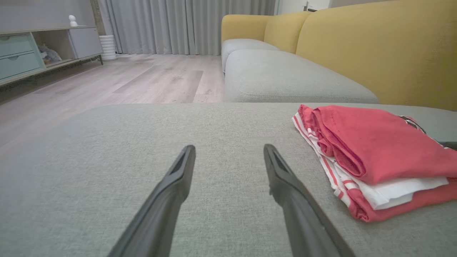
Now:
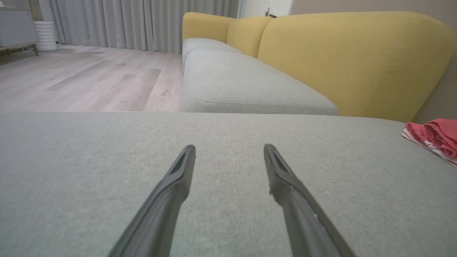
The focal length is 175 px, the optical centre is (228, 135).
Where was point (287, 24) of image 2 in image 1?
[326, 17]
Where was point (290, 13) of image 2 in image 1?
[330, 6]
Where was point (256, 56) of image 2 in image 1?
[294, 52]
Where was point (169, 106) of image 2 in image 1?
[212, 103]
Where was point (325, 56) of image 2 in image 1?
[366, 47]
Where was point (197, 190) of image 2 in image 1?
[253, 143]
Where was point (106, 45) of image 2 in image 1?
[155, 52]
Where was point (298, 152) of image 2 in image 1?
hidden
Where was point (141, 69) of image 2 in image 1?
[186, 71]
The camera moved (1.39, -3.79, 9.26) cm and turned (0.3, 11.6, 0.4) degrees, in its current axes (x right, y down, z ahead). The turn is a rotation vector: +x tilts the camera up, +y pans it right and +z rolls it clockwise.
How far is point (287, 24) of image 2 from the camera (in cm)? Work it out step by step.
Same point in image 1: (326, 17)
Lens distortion: small
With the camera's turn undone = (326, 17) rotated by (-0.3, -11.6, -0.4) degrees = (283, 28)
Shift in x = 283 - 287 = -4 px, too small to triangulate
Estimated depth ≈ 108.8 cm
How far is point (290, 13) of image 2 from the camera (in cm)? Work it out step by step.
Same point in image 1: (330, 6)
Lens distortion: too large to triangulate
Estimated depth ≈ 155.2 cm
